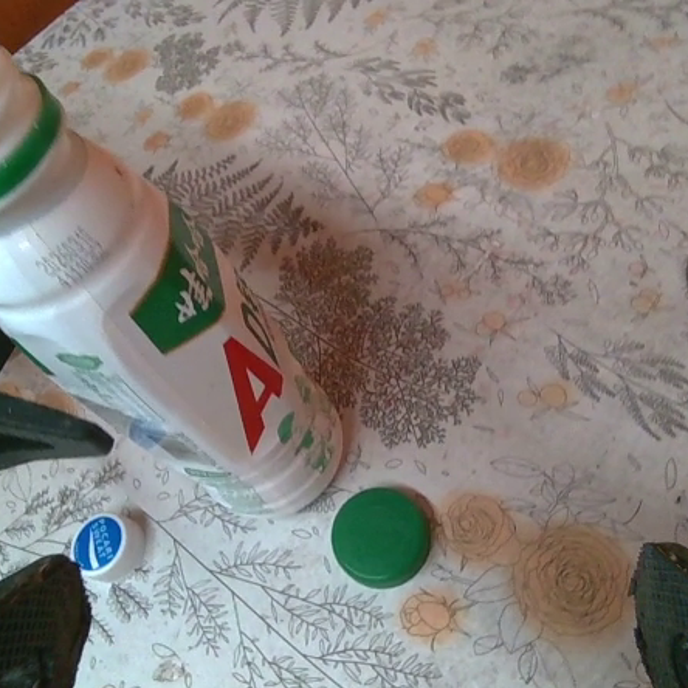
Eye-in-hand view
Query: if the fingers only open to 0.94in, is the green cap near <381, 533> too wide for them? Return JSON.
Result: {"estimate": true}
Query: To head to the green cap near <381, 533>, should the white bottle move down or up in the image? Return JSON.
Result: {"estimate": "down"}
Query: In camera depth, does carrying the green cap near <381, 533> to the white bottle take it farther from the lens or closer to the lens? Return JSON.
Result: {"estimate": "closer"}
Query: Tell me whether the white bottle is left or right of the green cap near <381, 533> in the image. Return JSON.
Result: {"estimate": "left"}
